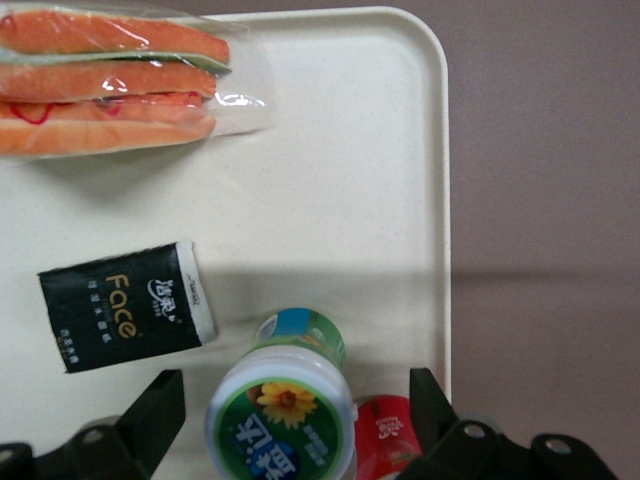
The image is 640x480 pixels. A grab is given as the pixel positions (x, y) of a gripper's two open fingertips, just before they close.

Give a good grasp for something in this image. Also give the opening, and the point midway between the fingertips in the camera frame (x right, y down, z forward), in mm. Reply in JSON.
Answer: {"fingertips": [[95, 240], [134, 370]], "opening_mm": 75, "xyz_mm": [-116, 37, 212]}

